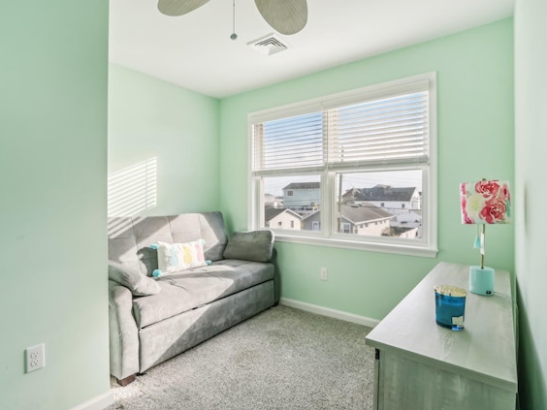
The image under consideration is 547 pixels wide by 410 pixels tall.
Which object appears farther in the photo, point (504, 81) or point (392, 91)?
point (392, 91)

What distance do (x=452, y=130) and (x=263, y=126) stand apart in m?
2.03

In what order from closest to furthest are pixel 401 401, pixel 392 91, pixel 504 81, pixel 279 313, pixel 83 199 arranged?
pixel 401 401 → pixel 83 199 → pixel 504 81 → pixel 392 91 → pixel 279 313

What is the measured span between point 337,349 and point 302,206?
1489mm

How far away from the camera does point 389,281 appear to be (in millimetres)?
2653

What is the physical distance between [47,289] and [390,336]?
5.48 feet

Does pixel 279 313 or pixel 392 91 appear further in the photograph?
pixel 279 313

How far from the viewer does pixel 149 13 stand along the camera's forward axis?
2.08 meters

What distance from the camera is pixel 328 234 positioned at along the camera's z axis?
120 inches

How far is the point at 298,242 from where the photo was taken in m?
3.22

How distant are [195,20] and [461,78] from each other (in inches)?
82.6

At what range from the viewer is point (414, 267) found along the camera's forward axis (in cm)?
252

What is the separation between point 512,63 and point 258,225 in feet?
9.08

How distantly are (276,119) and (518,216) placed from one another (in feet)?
7.99

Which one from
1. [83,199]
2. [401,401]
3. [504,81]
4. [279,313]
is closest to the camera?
[401,401]

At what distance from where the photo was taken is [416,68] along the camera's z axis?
2.49 metres

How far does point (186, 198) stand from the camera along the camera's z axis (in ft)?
11.7

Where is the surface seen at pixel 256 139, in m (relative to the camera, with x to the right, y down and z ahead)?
(-0.21, -0.82, 3.63)

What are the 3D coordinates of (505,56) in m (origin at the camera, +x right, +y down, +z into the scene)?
(1.70, -1.09, 2.11)

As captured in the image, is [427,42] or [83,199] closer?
[83,199]

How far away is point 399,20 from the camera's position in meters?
2.16

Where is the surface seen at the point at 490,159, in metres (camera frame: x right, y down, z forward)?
(1.64, -0.35, 2.19)

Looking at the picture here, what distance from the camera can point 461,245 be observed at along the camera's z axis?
232 centimetres
